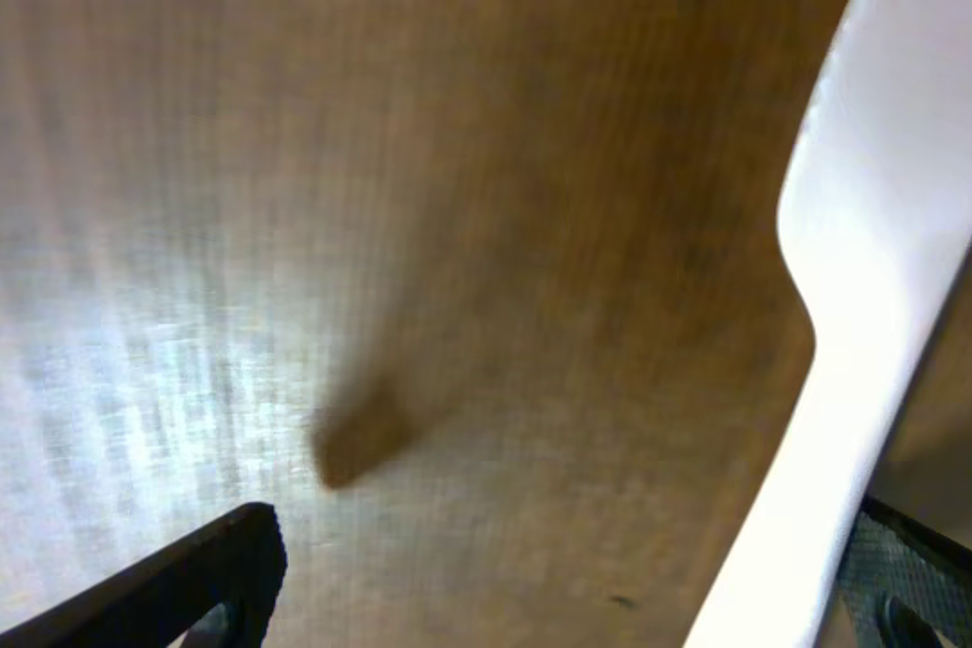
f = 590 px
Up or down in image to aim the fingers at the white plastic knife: up
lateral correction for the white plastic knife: right
